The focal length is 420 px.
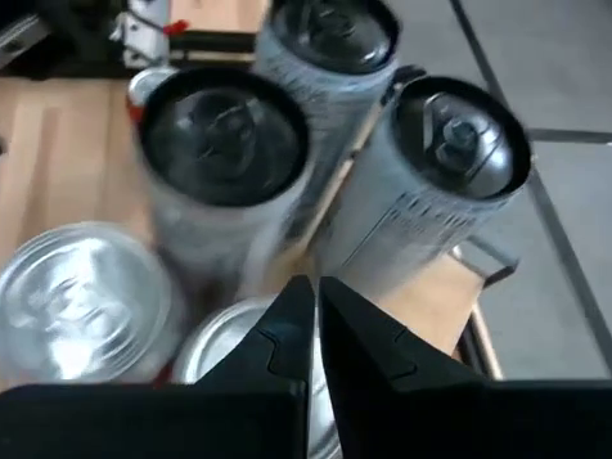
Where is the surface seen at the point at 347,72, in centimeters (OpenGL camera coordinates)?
(1.5, 5.6, -15.0)

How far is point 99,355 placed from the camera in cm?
11.8

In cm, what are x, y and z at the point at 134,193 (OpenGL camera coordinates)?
(-18.1, 3.8, -43.0)

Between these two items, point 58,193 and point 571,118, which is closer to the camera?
point 58,193

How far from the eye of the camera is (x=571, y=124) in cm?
190.4

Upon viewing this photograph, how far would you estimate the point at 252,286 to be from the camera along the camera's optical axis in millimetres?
183

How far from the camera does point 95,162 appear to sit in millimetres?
437

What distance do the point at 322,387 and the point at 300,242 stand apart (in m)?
0.149

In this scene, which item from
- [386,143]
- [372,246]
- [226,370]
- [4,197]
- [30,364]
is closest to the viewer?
[226,370]

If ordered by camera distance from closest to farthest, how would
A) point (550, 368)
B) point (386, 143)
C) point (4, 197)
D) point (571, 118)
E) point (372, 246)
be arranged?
point (386, 143), point (372, 246), point (4, 197), point (550, 368), point (571, 118)

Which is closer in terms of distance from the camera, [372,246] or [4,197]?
[372,246]

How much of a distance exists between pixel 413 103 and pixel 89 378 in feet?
0.447

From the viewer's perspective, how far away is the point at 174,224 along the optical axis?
0.412 feet

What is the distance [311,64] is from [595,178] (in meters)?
2.028

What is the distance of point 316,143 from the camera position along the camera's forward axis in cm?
17.6

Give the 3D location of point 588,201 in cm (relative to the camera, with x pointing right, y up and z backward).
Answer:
(112.0, 11.3, -170.7)

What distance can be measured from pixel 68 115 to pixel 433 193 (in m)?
0.461

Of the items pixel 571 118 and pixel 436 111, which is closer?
pixel 436 111

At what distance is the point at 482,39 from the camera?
2062 millimetres

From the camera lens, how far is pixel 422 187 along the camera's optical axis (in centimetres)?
13.7

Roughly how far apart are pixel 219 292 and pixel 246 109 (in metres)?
0.072

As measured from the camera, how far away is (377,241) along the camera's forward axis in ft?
0.556

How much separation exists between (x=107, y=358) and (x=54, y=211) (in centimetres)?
34.9
